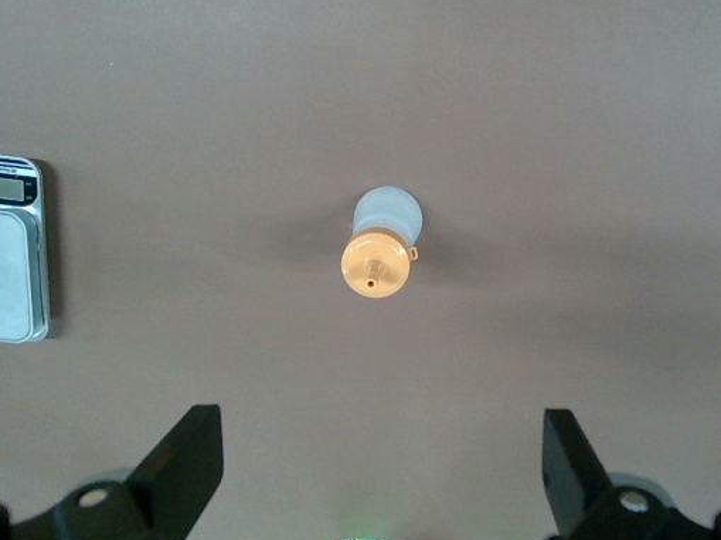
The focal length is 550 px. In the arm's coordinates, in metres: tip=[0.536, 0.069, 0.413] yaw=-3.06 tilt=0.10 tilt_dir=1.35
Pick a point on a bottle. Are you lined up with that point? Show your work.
Bottle: pixel (381, 243)
Where the gripper would land: (420, 194)
Offset right in the image ~ -0.025 m
Offset up in the image ~ -0.011 m
Image right, in the arm's axes = (cos(yaw), sin(yaw)) = (cos(-3.06), sin(-3.06)) = (-0.997, -0.082)
Image up, in the arm's axes = (-sin(yaw), cos(yaw)) = (0.082, -0.997)
Move = offset right * image right + offset up * image up = -0.025 * (-0.997, -0.082) + (-0.011) * (0.082, -0.997) = (0.024, 0.013) m
New position = tip + move = (0.536, 0.069) + (0.024, 0.013) = (0.560, 0.082) m
Distance to move = sqrt(0.024**2 + 0.013**2) = 0.027 m
Lined up (within 0.02 m)? 0.027 >= 0.02, so no
